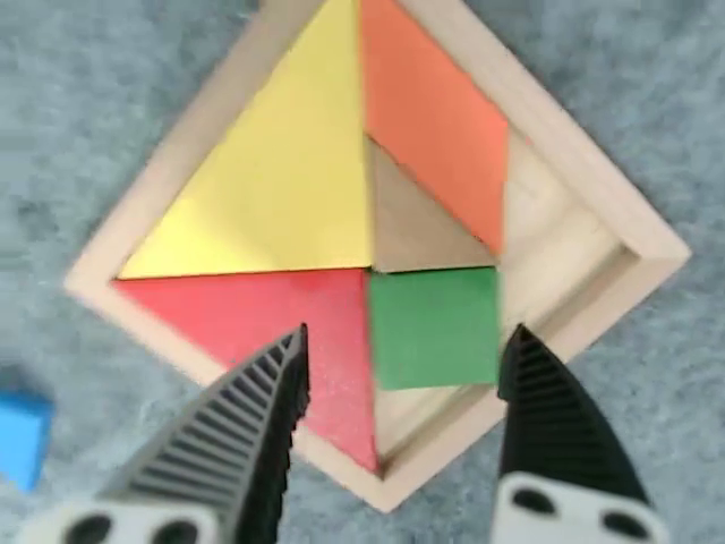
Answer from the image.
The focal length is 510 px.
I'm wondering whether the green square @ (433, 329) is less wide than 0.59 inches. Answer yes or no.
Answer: no
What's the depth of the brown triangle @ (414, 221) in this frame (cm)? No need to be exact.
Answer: 14 centimeters
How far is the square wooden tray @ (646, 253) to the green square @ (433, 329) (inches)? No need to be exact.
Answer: 2 inches
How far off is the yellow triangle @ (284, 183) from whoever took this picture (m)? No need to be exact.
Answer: 0.14 meters
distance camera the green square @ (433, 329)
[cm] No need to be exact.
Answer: 15 centimeters
